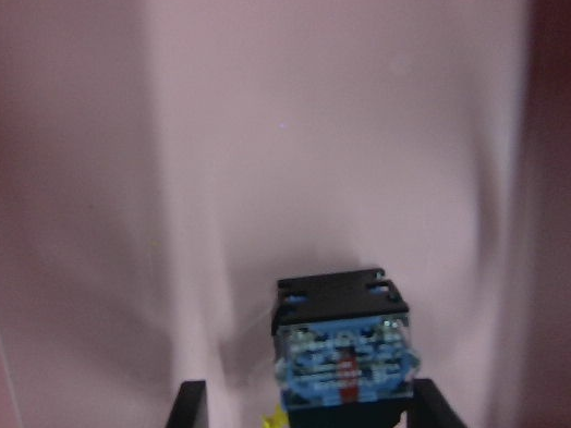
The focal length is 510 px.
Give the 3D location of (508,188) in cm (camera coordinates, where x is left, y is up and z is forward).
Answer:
(-6.2, 0.7, 14.4)

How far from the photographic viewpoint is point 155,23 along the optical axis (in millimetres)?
127

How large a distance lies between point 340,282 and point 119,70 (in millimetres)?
82

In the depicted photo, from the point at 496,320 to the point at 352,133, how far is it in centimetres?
7.4

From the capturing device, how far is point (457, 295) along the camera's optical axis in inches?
6.03

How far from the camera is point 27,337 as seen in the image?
0.491ft

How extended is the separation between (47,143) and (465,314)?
130mm

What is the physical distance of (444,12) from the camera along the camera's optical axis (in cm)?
12.9

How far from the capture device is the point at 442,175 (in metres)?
0.142

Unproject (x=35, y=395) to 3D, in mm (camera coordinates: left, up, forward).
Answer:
(79, -58, 156)

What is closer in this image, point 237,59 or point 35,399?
point 237,59

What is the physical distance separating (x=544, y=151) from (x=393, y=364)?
7.1 cm

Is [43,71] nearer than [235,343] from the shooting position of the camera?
Yes

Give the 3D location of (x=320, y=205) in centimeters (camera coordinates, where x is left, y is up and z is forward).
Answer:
(-1.0, 0.2, 14.3)

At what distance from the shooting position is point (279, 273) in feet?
0.489

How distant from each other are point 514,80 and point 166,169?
96mm

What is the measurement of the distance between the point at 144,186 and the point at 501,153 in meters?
0.099

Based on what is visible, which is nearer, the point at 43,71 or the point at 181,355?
the point at 43,71

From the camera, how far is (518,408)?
16.6cm

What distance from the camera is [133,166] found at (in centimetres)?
13.7

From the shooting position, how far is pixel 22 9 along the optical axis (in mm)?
123
